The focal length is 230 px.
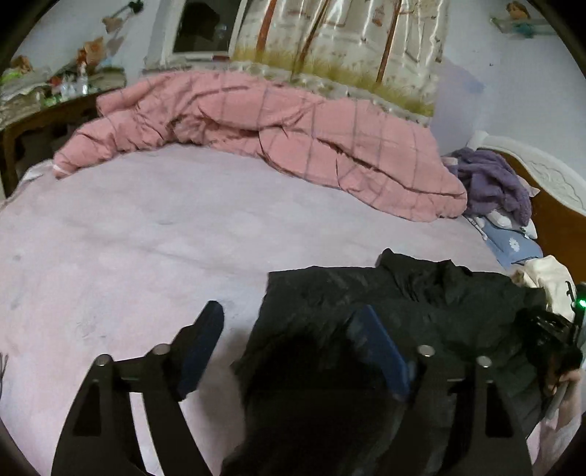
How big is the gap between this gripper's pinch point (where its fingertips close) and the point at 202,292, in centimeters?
16.2

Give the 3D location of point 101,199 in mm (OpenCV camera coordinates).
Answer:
(-394, -94, 335)

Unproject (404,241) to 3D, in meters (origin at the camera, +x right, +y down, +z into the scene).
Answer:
(0.254, -0.007, 0.463)

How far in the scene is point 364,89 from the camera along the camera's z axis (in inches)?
36.08

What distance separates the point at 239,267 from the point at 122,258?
0.571 feet

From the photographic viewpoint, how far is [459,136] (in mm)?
1075

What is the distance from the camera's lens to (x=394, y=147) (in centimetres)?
52.6

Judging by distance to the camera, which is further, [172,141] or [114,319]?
[172,141]

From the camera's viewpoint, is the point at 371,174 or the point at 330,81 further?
the point at 330,81

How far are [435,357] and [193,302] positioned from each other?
0.241 meters

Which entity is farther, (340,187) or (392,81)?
(392,81)

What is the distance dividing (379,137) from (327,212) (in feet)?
0.902

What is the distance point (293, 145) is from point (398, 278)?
0.440m

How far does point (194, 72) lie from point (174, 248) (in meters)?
0.642

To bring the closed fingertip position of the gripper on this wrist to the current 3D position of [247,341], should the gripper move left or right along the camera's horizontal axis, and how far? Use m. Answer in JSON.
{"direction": "left", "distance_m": 0.046}

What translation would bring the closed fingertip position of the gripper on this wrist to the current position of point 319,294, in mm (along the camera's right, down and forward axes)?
(34, 25, 135)

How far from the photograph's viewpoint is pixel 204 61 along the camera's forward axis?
3.035 feet

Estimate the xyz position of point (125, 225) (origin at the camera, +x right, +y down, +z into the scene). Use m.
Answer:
(-0.276, -0.031, 0.300)

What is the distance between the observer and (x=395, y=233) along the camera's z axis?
1.577 ft

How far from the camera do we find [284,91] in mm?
552

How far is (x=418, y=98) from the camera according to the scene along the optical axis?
935 mm

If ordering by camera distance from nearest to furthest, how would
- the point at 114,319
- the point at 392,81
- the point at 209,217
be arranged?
1. the point at 114,319
2. the point at 209,217
3. the point at 392,81

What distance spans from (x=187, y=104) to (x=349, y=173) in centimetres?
52.7

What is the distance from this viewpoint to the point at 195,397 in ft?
0.509

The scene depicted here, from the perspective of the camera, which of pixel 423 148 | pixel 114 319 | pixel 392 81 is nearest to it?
pixel 114 319

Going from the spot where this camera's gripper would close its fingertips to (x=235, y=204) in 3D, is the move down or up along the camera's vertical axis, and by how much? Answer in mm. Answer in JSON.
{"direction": "up", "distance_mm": 111}

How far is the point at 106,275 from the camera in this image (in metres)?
0.222
